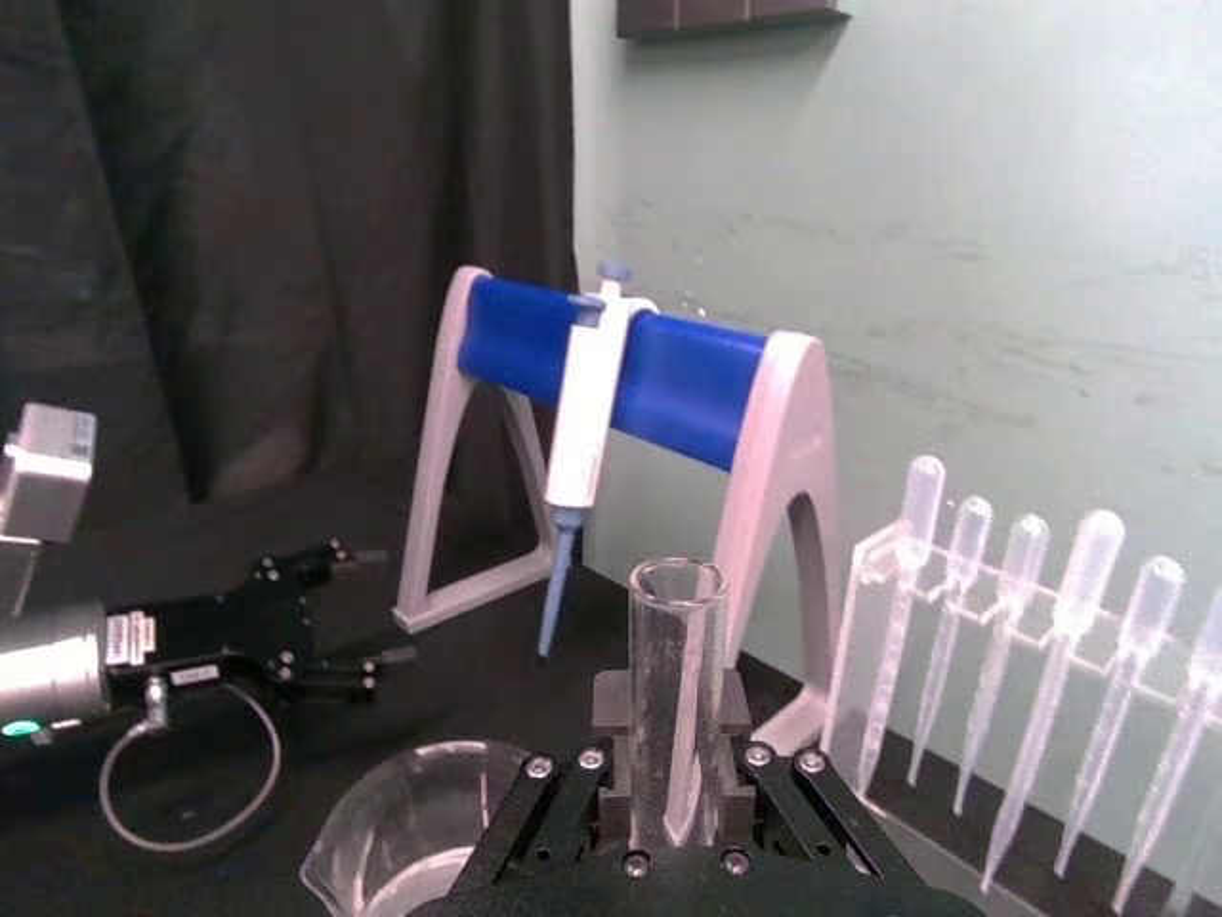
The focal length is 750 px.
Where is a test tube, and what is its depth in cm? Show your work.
Pixel: (669, 629)
Edges: (632, 703), (720, 703)
Apparent size = 720 - 632 = 88 px
True size ≈ 1.6 cm
Distance = focal length * true size / apparent size = 750 * 1.6 / 88 = 13.6 cm
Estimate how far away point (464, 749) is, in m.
0.325
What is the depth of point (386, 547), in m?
0.727
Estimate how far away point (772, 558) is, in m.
0.967
